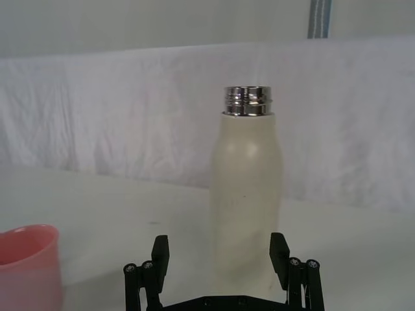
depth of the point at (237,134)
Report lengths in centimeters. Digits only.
20.7
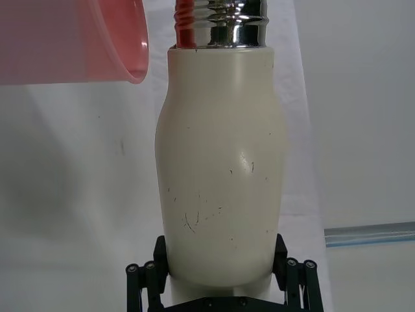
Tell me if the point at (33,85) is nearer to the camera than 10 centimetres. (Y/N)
N
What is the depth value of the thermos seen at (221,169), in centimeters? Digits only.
11.1
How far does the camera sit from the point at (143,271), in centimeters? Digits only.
14.9
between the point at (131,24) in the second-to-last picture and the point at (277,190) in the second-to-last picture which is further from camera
point at (131,24) in the second-to-last picture
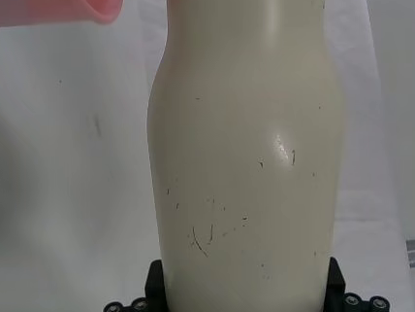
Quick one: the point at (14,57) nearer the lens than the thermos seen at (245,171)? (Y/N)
N
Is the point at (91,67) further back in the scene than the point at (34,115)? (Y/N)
Y
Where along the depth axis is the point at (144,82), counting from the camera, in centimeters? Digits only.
46.8
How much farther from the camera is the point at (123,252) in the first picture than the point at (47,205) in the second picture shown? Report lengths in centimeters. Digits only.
19.7
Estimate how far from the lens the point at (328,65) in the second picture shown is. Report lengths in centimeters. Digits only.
74.3
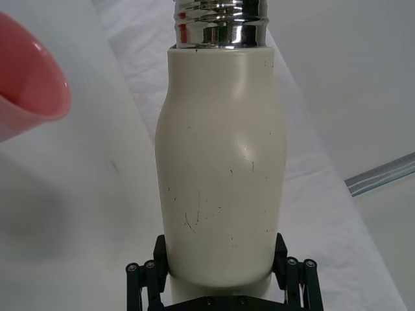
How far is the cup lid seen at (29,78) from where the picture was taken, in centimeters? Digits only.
16.4
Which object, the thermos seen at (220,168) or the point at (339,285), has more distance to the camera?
point at (339,285)
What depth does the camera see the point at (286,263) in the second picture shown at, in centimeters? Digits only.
14.9
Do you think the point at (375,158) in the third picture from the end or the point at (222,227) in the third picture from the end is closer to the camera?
point at (222,227) in the third picture from the end
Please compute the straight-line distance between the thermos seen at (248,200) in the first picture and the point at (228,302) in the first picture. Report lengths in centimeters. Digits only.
9.3
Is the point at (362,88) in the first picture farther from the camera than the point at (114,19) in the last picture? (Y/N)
N
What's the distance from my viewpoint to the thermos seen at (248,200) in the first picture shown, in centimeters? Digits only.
20.9
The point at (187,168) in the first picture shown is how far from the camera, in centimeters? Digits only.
64.1
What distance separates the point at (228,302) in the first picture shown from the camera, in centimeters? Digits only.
12.8
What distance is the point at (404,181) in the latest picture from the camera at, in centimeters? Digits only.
68.1
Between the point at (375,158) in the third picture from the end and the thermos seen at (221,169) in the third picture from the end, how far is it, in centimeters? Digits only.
77.4
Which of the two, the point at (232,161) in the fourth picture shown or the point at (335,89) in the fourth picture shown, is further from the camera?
point at (335,89) in the fourth picture shown
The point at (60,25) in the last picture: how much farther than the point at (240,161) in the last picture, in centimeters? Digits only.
26.7
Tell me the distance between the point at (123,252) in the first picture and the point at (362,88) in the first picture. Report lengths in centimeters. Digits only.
50.4
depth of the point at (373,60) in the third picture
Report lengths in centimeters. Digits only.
50.7
